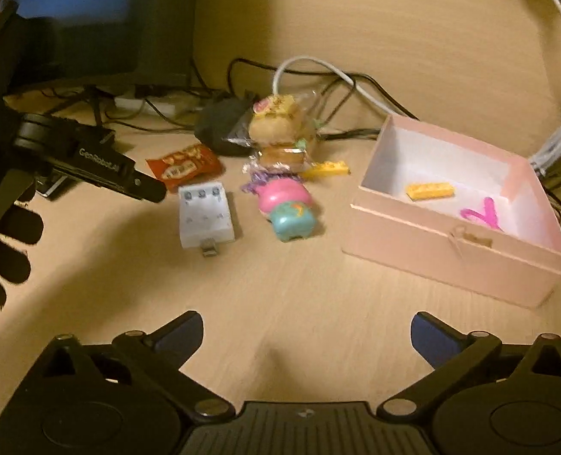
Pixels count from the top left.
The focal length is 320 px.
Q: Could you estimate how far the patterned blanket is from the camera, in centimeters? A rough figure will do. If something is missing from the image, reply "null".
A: null
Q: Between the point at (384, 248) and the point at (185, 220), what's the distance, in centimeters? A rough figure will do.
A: 18 centimetres
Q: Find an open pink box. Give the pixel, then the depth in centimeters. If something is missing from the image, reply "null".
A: (452, 249), 22 centimetres
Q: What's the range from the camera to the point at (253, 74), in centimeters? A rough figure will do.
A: 47 centimetres
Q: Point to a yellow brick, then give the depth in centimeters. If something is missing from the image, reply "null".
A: (430, 190), 33 centimetres
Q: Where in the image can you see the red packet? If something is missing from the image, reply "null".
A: (184, 165)
